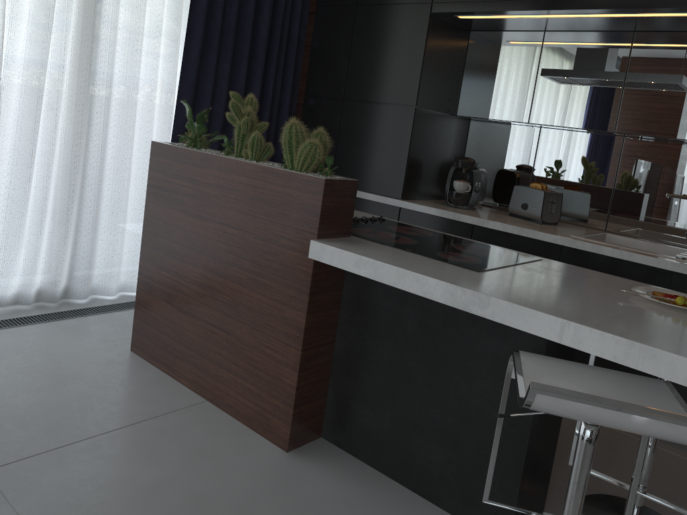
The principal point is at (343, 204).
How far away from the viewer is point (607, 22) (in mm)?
3073

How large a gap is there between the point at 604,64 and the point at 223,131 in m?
2.28

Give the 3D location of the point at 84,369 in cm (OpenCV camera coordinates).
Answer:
(-107, 68, 246)

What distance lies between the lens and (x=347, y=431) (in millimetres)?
2110

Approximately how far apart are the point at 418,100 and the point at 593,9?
1.06 meters

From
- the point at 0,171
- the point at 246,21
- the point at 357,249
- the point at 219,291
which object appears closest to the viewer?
the point at 357,249

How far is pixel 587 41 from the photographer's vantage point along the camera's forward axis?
131 inches

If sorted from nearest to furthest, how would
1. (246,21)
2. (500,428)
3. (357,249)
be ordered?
(500,428)
(357,249)
(246,21)

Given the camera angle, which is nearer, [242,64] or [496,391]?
[496,391]

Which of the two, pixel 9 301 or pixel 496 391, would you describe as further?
pixel 9 301

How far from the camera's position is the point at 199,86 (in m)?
3.54

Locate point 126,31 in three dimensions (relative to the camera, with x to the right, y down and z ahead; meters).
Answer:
(-1.17, -0.93, 3.19)

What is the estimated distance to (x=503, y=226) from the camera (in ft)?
10.2

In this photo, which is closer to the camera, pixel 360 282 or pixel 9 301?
pixel 360 282

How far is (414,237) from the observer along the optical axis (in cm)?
225

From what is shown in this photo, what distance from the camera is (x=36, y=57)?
2.83m

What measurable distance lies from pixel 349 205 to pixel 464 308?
63cm

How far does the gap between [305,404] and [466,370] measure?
0.61 metres

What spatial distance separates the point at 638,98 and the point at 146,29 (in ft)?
8.87

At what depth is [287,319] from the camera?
2.05 meters

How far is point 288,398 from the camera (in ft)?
6.72

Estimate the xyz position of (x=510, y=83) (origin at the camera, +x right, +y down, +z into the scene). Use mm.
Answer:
(1022, -743, 3633)

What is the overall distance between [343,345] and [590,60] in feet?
7.41
